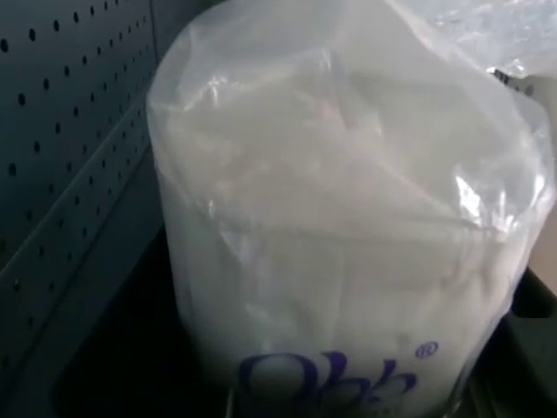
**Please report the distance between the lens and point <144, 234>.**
Roughly 29.4 cm.

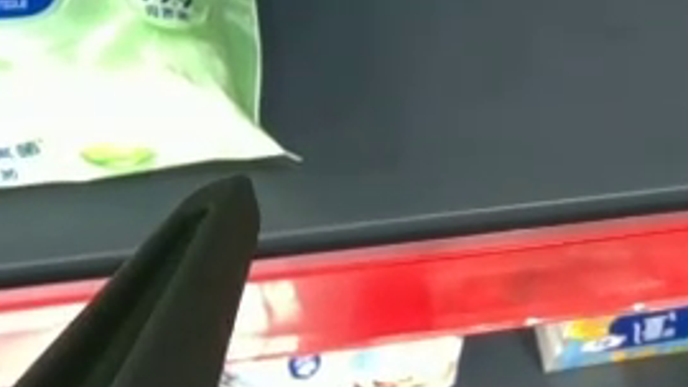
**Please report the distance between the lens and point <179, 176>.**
Roughly 29.1 cm.

